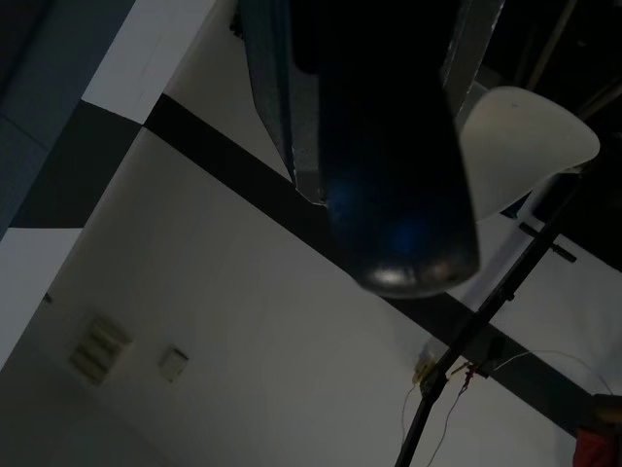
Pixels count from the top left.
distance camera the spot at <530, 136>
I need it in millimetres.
Roughly 885 mm

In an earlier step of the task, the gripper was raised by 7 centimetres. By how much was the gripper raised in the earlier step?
7 centimetres

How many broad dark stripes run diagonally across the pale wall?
There is one broad dark stripe across the wall.

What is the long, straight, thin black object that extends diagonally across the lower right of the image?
A black pole

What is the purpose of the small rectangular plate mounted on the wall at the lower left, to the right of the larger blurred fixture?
Likely a light switch or power outlet

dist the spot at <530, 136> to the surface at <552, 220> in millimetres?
Roughly 257 mm

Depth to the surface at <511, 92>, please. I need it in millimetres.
Roughly 851 mm

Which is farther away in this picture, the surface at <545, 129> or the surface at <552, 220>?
The surface at <552, 220>

